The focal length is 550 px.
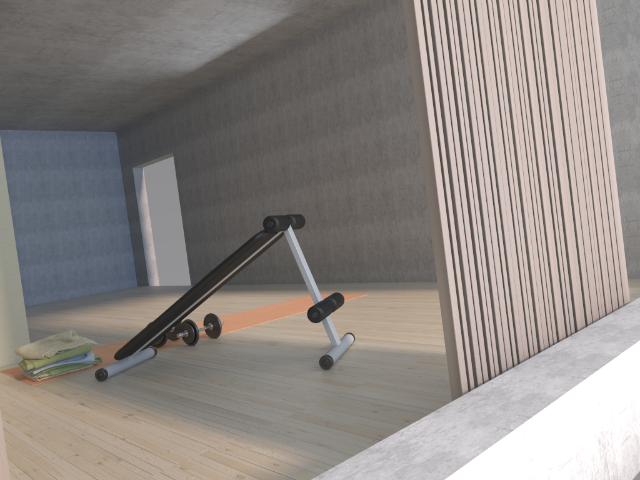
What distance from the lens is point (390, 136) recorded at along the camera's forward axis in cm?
540

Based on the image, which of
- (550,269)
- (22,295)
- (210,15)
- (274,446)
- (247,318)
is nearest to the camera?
(550,269)

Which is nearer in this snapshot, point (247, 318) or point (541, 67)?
point (541, 67)

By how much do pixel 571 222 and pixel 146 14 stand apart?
4.52 metres

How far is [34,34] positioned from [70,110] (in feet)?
9.82

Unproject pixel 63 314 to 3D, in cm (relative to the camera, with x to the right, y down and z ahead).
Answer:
(-310, 90, 671)

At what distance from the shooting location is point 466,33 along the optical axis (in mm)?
1389

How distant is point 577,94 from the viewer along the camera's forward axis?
71.8 inches

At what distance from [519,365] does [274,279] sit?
5.72 metres

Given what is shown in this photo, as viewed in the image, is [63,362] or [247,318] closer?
[63,362]

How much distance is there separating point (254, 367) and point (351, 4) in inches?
157

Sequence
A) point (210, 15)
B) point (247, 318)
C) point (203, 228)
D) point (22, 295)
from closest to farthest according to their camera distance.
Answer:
1. point (22, 295)
2. point (247, 318)
3. point (210, 15)
4. point (203, 228)

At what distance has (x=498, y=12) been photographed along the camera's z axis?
1.51 metres

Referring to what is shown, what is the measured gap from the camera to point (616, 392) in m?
1.34

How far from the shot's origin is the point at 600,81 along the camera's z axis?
77.4 inches

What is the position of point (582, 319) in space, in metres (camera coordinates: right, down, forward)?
(0.82, 0.25, 1.73)

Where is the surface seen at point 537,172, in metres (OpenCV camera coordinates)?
(0.63, -0.19, 1.60)

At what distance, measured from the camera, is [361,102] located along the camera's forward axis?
5620 mm

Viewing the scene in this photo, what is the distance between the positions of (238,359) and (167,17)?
358cm

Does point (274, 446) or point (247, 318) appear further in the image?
point (247, 318)

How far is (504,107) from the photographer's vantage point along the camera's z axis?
1493mm

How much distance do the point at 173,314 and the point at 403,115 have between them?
3.24 m

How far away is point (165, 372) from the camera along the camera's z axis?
2.96 m
